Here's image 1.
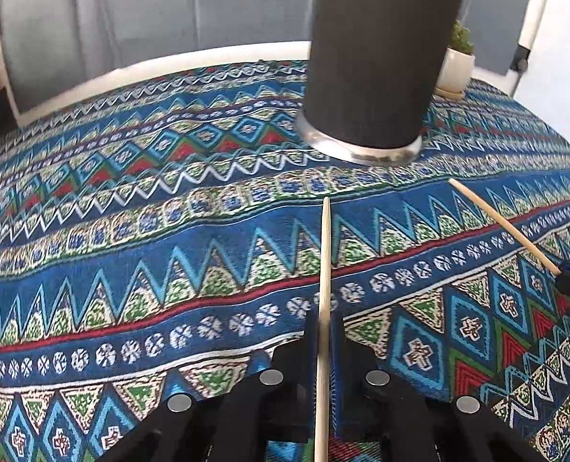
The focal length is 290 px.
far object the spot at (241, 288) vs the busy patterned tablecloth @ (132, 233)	The busy patterned tablecloth @ (132, 233).
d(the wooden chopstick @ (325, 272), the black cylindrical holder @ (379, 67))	0.135 metres.
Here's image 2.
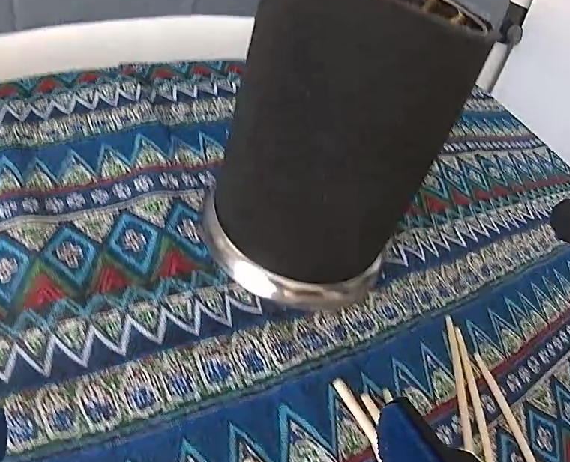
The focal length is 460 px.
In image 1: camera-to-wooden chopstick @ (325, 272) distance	0.141 metres.
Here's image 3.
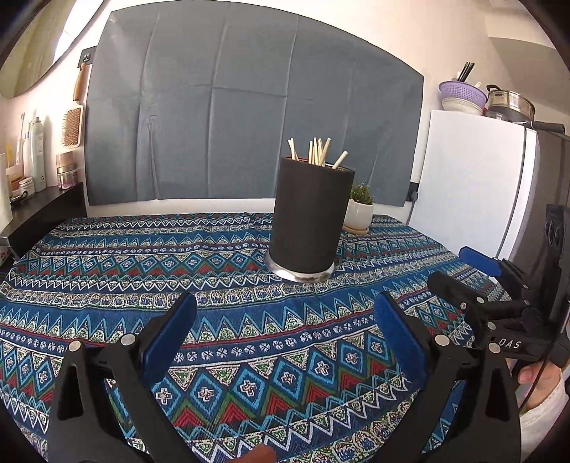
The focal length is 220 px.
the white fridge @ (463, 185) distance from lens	0.627 metres.
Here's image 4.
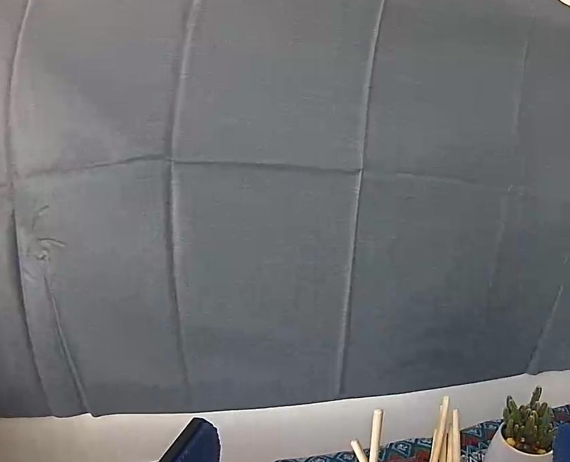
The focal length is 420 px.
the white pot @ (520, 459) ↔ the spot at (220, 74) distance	0.503 metres.
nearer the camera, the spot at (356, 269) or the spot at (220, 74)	The spot at (220, 74).
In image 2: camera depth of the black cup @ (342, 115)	0.179 metres.
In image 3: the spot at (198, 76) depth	0.427 metres.
